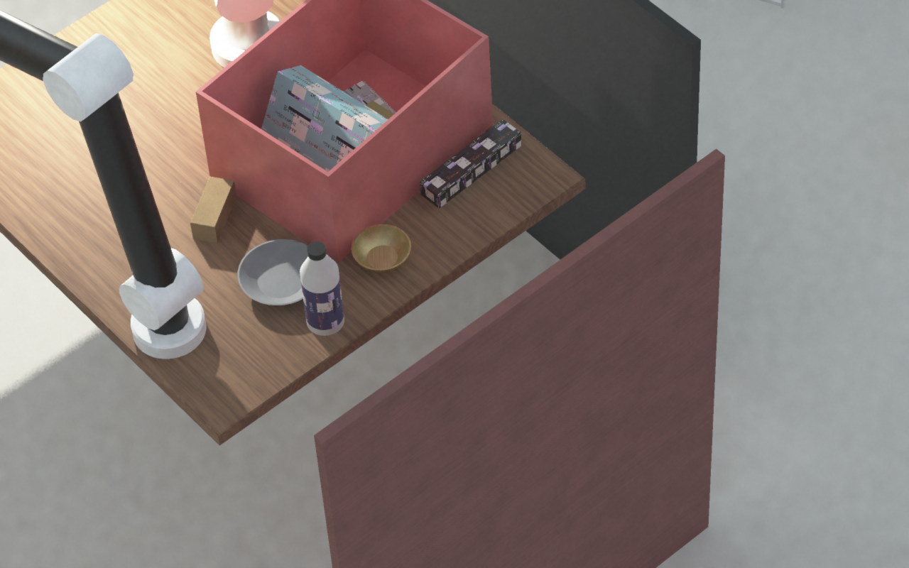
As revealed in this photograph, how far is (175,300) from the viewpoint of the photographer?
4.602m

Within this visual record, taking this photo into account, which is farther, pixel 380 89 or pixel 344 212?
pixel 380 89

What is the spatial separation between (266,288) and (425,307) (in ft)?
3.054

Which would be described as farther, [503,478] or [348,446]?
[503,478]

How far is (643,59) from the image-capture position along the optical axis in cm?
501.1

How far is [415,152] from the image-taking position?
15.789 ft

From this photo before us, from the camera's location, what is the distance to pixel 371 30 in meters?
5.046

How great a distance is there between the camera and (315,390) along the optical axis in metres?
5.542

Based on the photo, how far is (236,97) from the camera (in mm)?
4851

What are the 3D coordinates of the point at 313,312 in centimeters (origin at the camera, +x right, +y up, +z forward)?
(-23.0, -4.6, 465.7)

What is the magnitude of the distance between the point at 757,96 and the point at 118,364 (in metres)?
1.451

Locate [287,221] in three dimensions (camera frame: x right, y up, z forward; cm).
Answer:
(-28.2, 10.6, 482.9)

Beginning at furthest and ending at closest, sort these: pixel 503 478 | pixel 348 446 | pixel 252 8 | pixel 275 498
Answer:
pixel 275 498, pixel 252 8, pixel 503 478, pixel 348 446

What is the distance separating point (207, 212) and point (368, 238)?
27.7 cm

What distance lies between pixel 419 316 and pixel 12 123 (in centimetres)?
100.0

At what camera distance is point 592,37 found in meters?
5.110

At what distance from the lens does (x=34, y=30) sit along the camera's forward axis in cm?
439.4
